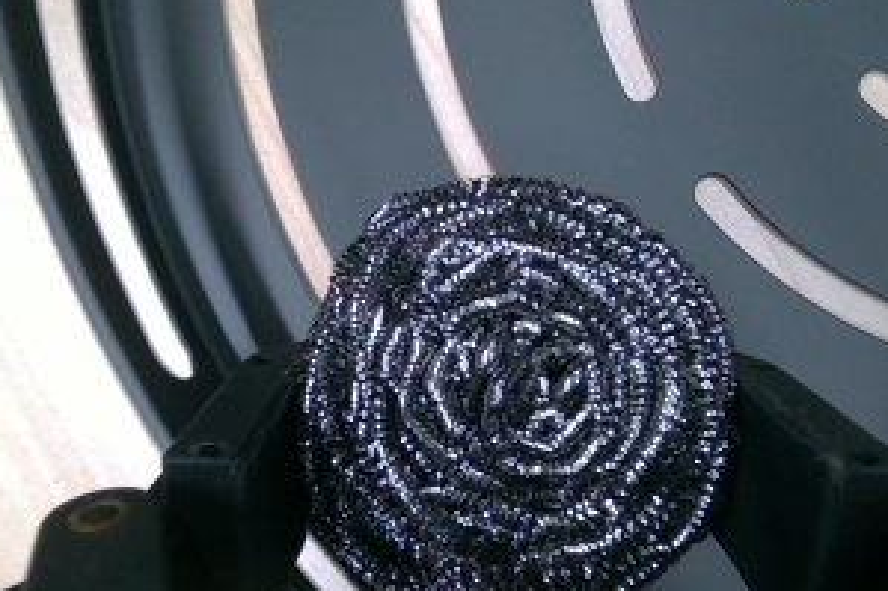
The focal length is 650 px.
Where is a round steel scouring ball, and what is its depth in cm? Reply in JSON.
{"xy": [521, 378], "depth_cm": 6.7}
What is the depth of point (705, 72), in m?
0.14
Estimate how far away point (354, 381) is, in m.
0.07
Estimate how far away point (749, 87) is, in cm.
13.9
